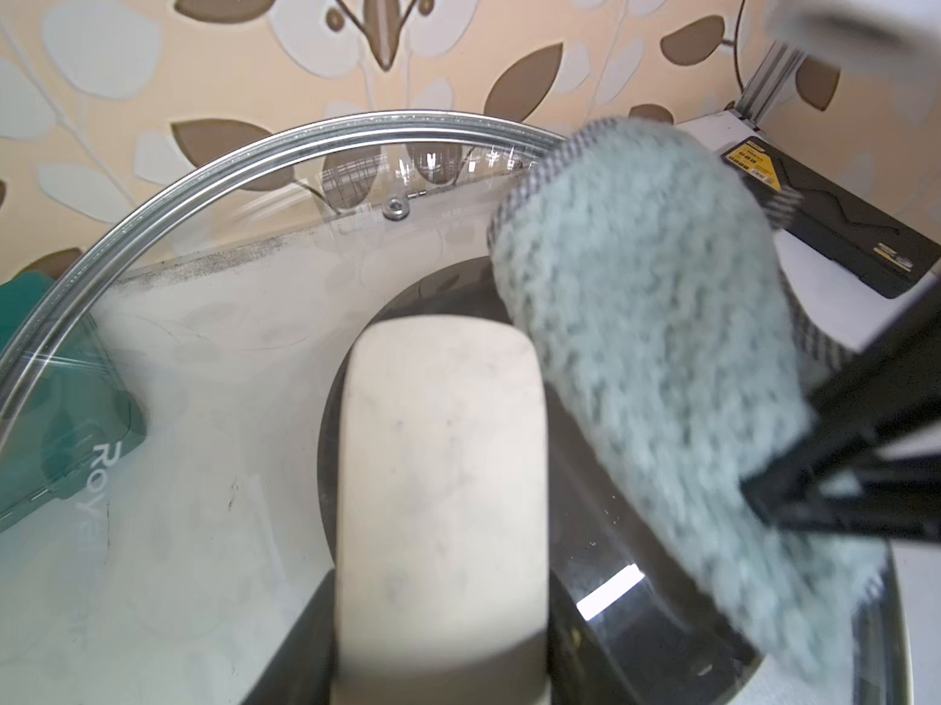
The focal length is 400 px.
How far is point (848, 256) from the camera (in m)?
0.46
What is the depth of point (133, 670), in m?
0.28
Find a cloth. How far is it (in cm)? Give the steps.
Location: (649, 344)
Endpoints: (601, 466), (799, 358)
Apparent size = √((799 − 601)² + (466 − 358)²) = 226 px
Actual size ≈ 6.4 cm
Distance = focal length × actual size / apparent size = 400 × 6.4 / 226 = 11.3 cm
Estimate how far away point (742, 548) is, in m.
0.12
